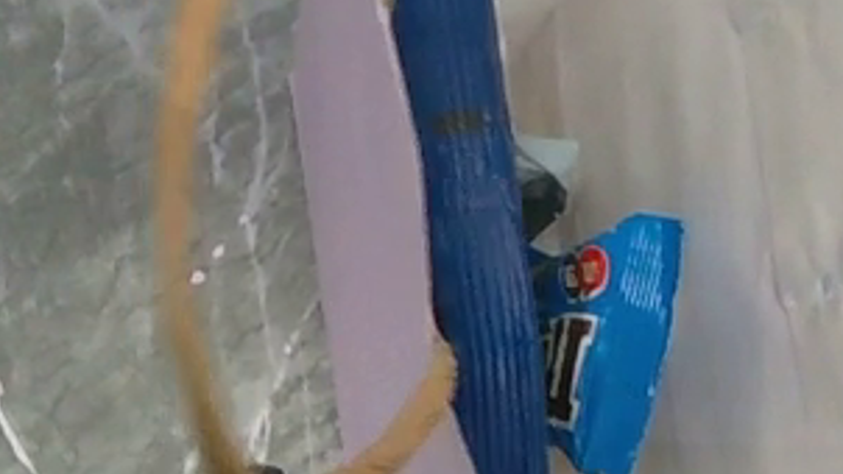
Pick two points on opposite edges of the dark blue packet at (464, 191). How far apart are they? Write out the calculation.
Physical span ≈ 1.6 cm
Endpoints: (426, 197), (518, 184)
Apparent span = sqrt((518 - 426)^2 + (197 - 184)^2) = 93 px
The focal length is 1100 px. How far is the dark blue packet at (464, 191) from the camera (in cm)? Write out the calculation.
Distance from the camera = focal length * physical span / apparent span = 1100 * 1.6 / 93 = 18.9 cm
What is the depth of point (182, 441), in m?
0.33
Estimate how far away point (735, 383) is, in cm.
23.5
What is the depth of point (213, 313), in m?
0.34
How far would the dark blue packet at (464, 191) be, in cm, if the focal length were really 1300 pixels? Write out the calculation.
Distance from the camera = focal length * physical span / apparent span = 1300 * 1.6 / 93 = 22.4 cm
